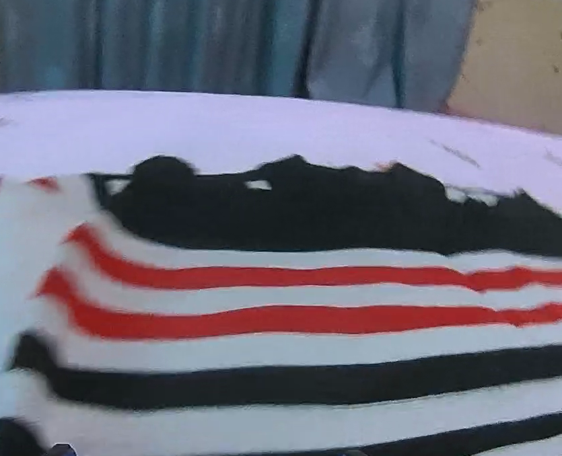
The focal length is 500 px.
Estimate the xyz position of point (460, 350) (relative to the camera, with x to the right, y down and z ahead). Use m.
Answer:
(0.083, 0.052, 0.214)

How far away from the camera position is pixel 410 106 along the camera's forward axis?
1679 millimetres

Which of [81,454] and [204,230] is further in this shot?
[204,230]

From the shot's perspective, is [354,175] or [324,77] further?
[324,77]

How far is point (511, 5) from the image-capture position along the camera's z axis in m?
1.682

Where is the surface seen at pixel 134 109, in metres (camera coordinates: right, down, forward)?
(-0.141, -0.123, 0.482)

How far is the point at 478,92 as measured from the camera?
181.0 cm

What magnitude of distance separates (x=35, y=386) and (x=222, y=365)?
0.230 ft

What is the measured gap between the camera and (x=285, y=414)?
0.169m

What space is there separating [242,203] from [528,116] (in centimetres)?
201.5

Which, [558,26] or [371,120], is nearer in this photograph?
[371,120]

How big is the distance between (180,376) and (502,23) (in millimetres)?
1985

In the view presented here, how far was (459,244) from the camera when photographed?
0.319 m

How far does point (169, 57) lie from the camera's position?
146.1 cm

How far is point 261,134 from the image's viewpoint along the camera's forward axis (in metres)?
0.459

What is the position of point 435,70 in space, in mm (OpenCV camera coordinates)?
(544, -569, 1653)

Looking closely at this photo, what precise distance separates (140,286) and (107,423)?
0.082 meters

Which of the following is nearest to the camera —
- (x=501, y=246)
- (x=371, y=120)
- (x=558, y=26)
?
(x=501, y=246)

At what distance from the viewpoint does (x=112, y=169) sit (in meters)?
0.344

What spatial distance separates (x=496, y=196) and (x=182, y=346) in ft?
1.126

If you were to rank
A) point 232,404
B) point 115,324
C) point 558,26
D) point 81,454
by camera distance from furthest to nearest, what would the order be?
1. point 558,26
2. point 115,324
3. point 232,404
4. point 81,454

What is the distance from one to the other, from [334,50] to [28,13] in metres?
0.937

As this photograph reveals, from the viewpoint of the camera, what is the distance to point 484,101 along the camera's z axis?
6.029ft
